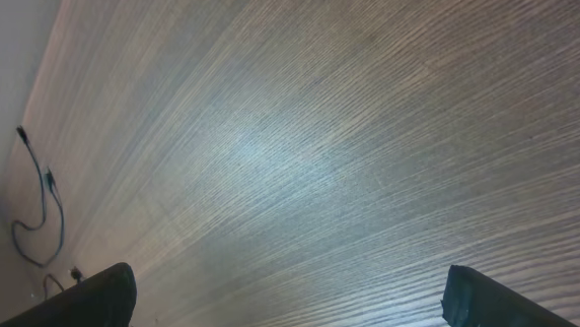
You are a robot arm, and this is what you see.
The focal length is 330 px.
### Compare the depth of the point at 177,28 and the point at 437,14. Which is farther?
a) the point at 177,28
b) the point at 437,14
a)

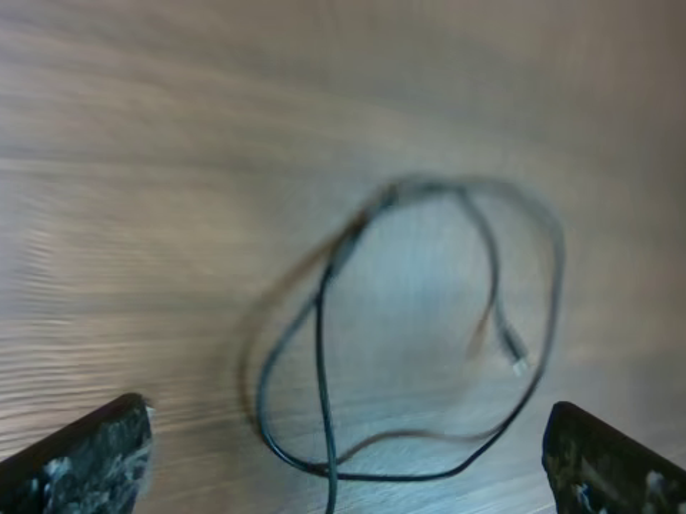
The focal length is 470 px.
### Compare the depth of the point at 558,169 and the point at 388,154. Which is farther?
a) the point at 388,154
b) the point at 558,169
b)

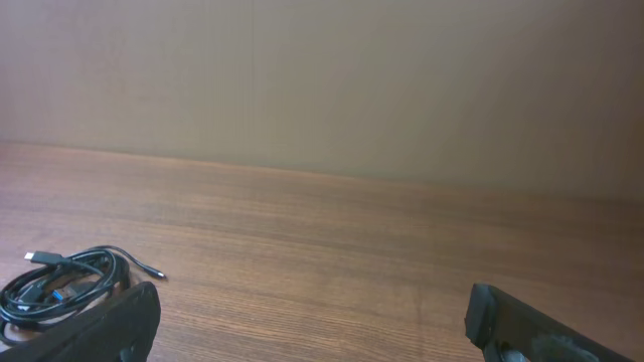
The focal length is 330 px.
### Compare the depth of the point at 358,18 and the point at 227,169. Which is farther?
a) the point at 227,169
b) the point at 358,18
a)

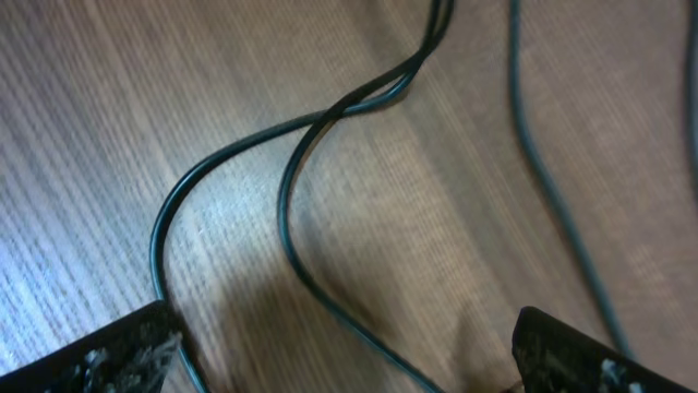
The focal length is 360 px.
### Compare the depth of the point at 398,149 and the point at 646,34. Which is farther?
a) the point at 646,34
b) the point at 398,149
a)

